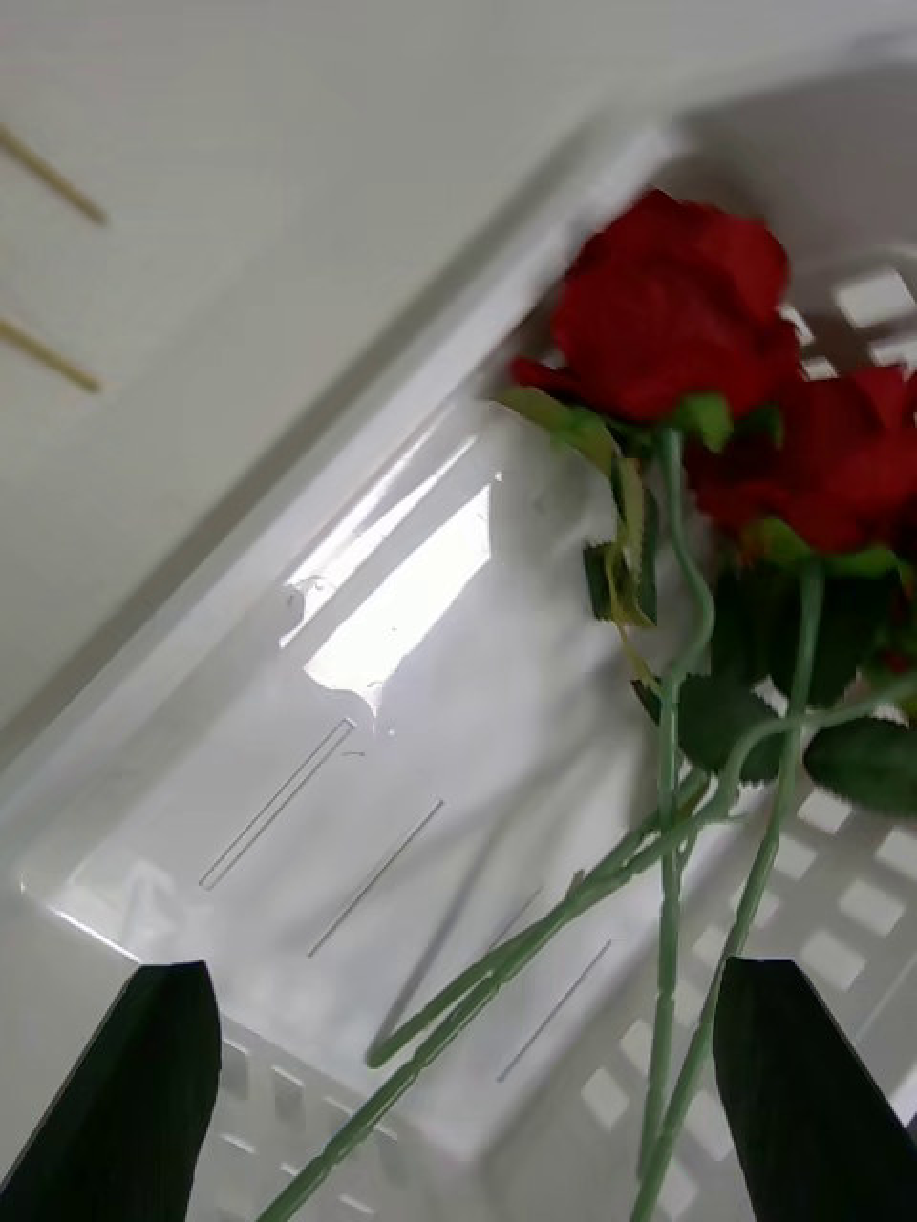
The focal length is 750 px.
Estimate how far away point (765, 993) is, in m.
0.096
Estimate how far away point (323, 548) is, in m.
0.252
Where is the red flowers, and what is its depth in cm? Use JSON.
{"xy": [679, 317], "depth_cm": 20.8}
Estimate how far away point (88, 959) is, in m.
0.232
